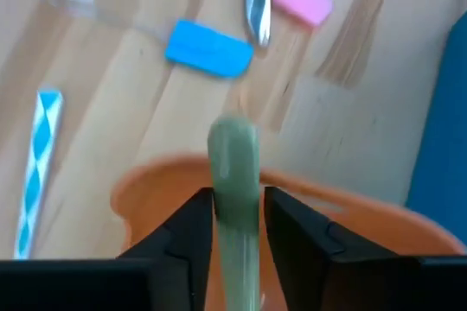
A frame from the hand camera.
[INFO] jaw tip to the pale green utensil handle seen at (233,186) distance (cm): 1.4
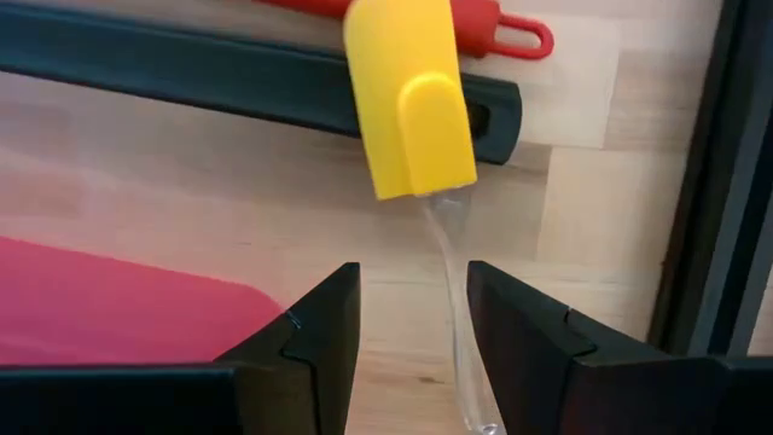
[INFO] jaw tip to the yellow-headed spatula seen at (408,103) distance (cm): 5.0
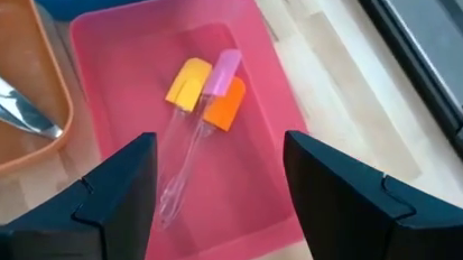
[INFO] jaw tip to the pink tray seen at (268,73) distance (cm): 27.4
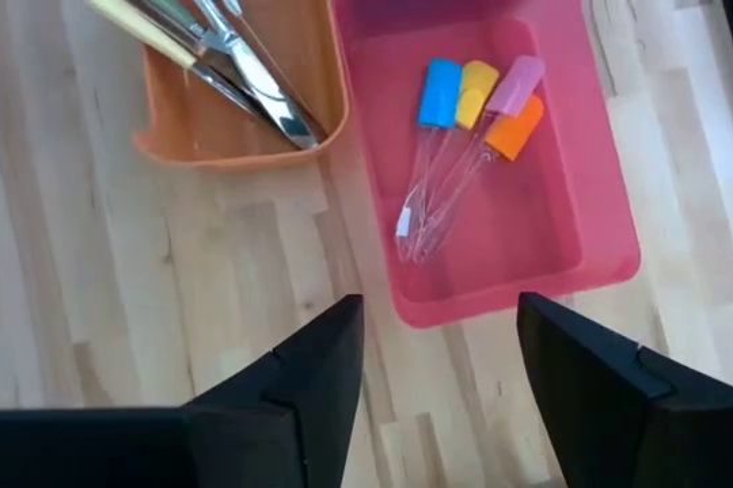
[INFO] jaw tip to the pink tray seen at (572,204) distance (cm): 31.5
